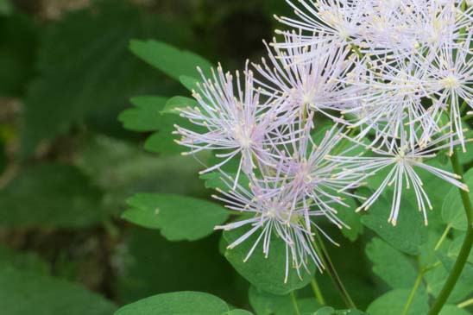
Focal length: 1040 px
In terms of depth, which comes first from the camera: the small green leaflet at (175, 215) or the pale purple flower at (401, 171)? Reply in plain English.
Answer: Between the pale purple flower at (401, 171) and the small green leaflet at (175, 215), the nearer to the camera turns out to be the pale purple flower.
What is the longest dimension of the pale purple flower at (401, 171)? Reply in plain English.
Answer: Measured end to end, the pale purple flower at (401, 171) is approximately 2.1 centimetres.
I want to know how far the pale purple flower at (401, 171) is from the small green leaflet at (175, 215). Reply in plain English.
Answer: The distance separating the pale purple flower at (401, 171) and the small green leaflet at (175, 215) is roughly 5.6 centimetres.
